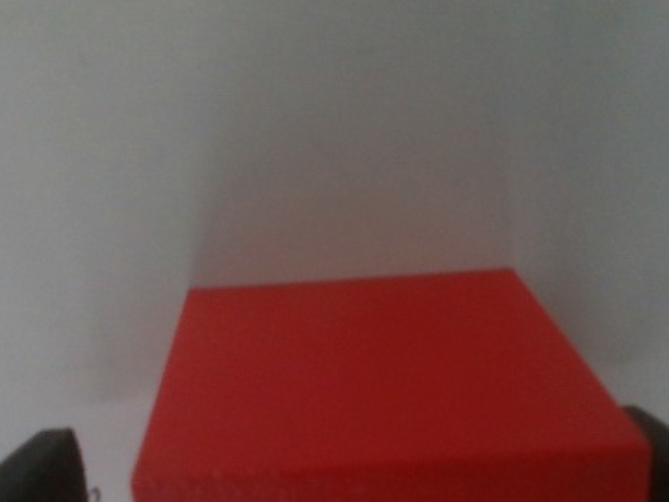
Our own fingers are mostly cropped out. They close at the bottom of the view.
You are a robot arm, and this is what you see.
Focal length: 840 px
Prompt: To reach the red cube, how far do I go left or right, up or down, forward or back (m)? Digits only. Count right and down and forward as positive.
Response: 0.004, -0.021, -0.017

